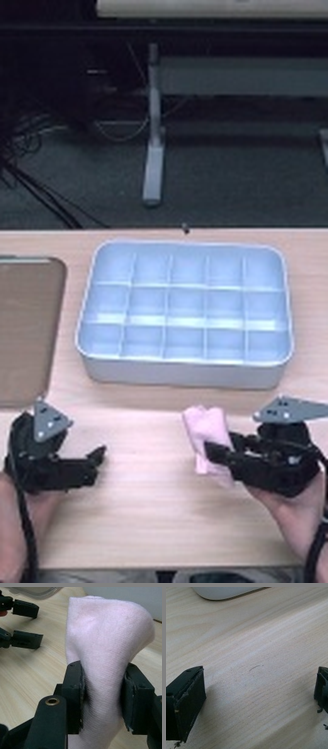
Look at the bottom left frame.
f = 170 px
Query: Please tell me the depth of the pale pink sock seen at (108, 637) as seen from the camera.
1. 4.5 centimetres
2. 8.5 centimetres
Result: 2. 8.5 centimetres
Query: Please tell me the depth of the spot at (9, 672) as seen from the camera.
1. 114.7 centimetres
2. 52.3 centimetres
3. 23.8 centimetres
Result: 3. 23.8 centimetres
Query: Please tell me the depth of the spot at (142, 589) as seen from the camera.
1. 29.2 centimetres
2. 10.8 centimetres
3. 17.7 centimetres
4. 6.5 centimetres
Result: 3. 17.7 centimetres
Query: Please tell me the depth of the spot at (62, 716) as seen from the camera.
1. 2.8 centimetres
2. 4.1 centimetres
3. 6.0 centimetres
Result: 3. 6.0 centimetres
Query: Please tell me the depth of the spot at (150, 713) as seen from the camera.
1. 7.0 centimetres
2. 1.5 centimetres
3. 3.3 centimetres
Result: 1. 7.0 centimetres
